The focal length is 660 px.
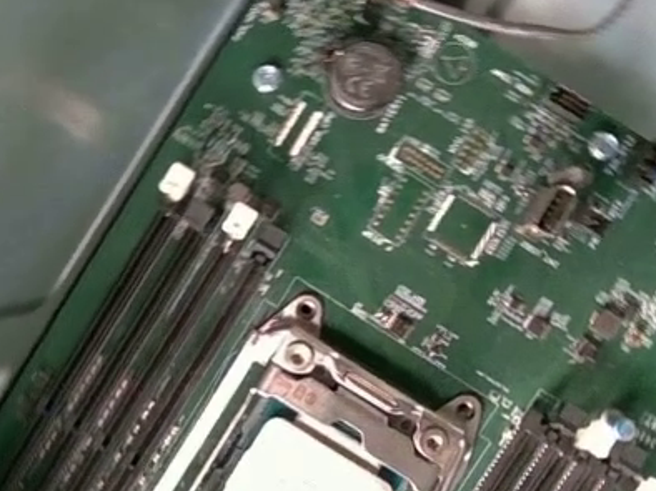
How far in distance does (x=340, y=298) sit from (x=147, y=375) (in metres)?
0.062

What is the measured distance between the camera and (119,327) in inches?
7.57

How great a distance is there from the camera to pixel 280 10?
0.648ft

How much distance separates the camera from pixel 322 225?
0.649 feet

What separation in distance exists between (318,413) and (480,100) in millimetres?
104

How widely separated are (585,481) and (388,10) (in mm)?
150

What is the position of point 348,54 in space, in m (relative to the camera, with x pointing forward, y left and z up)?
(0.193, -0.006, 0.055)

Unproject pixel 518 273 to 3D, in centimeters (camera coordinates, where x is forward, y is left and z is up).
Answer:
(20.0, -5.6, -0.9)

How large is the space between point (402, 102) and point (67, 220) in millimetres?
102

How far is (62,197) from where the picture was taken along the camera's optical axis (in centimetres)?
15.5

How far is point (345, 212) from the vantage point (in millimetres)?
198

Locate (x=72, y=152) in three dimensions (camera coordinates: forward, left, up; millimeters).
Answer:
(145, 58, 21)

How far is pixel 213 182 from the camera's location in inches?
7.73

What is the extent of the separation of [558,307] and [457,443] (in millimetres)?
51

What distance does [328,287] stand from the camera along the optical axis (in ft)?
0.648

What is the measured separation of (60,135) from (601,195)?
6.00 inches

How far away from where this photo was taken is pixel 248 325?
19.5cm

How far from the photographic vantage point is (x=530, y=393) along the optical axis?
19.9cm
